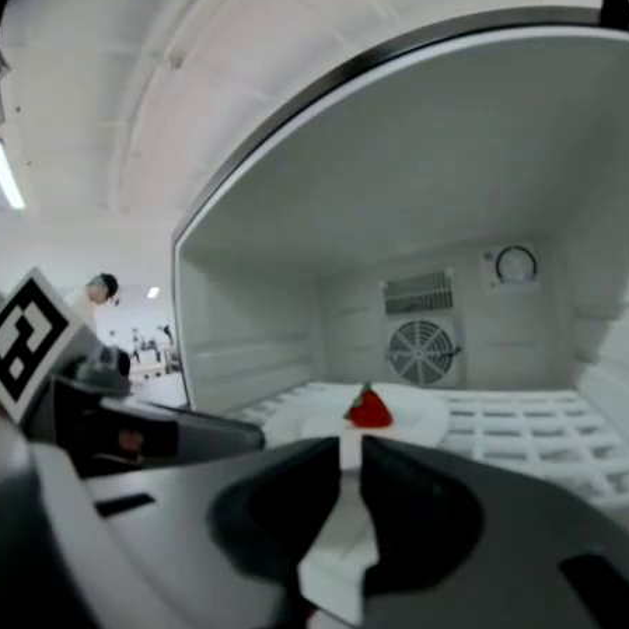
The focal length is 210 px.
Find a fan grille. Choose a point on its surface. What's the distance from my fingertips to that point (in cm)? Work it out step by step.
Where the fingertips would meet: pixel (333, 433), depth: about 10.7 cm
Fan grille: pixel (422, 352), depth: about 24.8 cm
Ahead = object depth - fingertip depth = 24.8 - 10.7 = 14.1 cm
Right of the fingertips: about 9.9 cm
Down from the fingertips: about -3.1 cm
Distance = sqrt(ahead^2 + right^2 + down^2) = sqrt(14.1^2 + 9.9^2 + (-3.1)^2) = 17.5 cm
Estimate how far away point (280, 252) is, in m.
0.233
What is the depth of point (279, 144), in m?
0.088
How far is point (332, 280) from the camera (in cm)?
32.4
